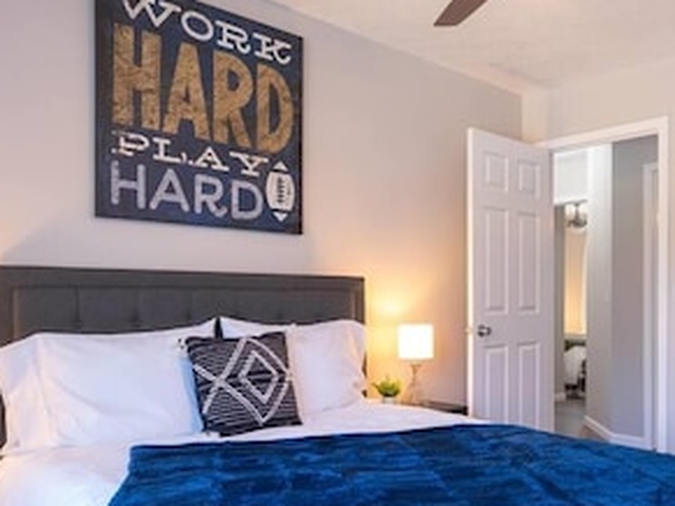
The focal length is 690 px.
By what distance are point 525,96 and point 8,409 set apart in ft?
11.6

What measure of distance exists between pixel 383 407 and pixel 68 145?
1.63 meters

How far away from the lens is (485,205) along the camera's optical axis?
12.8ft

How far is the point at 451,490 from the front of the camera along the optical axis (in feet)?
5.54

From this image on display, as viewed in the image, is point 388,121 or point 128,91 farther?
point 388,121

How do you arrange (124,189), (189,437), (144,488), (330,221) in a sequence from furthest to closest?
(330,221)
(124,189)
(189,437)
(144,488)

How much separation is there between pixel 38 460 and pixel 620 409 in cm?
410

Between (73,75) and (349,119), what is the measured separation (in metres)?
1.33

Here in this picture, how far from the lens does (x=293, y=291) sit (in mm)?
3438

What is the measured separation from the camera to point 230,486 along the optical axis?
184cm

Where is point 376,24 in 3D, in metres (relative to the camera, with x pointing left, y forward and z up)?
(-0.23, 3.72, 1.17)

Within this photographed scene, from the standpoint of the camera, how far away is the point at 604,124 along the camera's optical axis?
4.17m

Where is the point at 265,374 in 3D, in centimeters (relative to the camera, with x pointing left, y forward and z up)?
(26, 277, -48)

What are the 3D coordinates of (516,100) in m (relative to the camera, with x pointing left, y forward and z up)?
(-1.23, 4.65, 1.03)

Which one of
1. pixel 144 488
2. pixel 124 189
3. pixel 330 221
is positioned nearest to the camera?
pixel 144 488

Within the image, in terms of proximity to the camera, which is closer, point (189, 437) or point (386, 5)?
point (189, 437)

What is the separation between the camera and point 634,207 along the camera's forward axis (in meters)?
5.01

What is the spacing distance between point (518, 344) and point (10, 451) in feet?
8.70

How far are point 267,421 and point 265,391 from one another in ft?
0.38

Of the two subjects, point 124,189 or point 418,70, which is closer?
point 124,189

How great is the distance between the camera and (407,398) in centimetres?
383

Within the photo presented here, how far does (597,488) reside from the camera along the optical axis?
63.5 inches

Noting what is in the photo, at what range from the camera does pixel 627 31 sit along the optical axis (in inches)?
137
